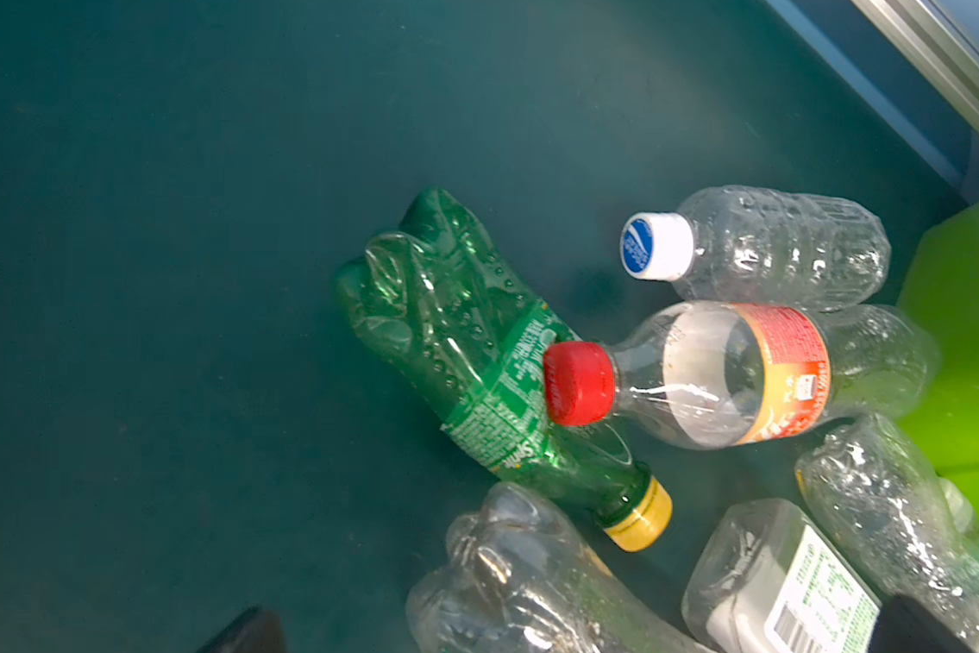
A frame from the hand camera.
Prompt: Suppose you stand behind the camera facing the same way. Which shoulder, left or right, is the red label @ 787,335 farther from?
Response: Left.

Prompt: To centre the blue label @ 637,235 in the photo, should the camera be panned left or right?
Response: Right.

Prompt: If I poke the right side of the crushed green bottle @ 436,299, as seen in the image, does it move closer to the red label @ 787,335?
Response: No.

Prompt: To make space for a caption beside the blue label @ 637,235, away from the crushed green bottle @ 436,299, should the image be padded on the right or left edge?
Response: Right.

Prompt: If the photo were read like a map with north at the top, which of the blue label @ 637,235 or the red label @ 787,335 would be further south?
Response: The red label.

